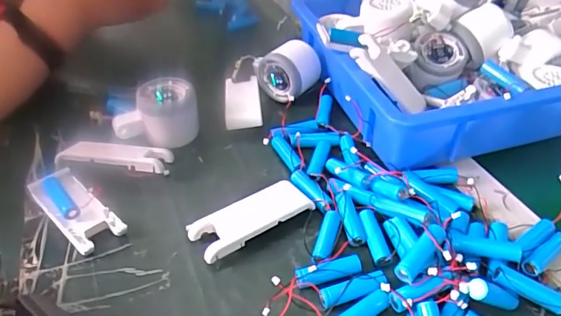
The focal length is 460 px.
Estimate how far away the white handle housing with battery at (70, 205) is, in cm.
40.9
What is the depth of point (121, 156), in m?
0.442
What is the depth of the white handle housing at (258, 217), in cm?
39.2
